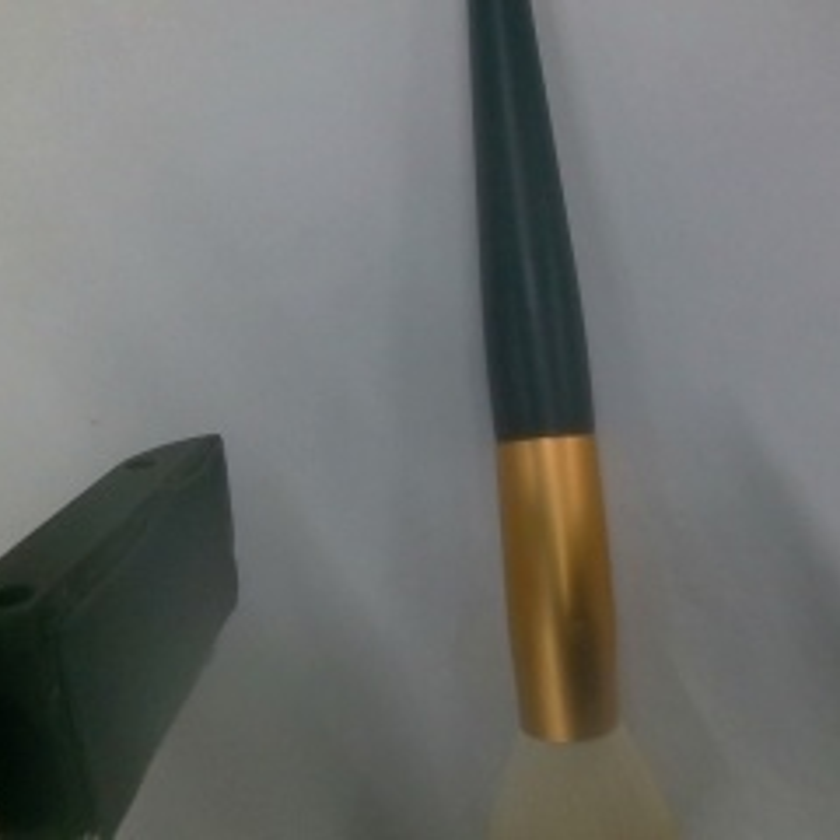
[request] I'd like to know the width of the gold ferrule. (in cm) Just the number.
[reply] 1.6
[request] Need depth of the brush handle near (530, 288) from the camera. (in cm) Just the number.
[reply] 12.2
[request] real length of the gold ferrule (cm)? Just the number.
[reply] 4.6
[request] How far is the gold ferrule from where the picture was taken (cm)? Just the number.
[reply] 11.7
